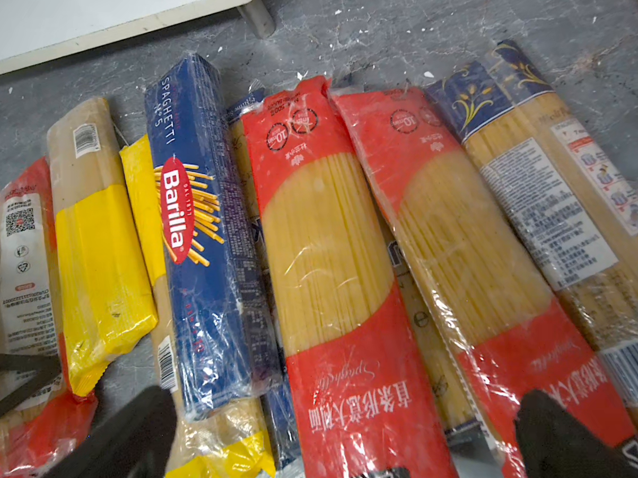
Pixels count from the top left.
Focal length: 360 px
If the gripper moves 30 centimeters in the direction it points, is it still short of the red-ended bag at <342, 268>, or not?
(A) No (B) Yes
A
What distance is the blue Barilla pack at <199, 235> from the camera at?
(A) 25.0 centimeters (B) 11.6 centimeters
A
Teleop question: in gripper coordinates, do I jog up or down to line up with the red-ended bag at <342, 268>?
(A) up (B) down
B
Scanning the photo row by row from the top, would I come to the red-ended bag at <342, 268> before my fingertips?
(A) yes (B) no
A
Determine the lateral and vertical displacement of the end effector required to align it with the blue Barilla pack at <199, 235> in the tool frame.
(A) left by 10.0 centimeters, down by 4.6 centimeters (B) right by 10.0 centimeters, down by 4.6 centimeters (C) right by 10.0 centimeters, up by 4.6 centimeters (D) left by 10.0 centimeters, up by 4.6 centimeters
A
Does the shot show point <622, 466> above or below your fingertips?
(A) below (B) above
A
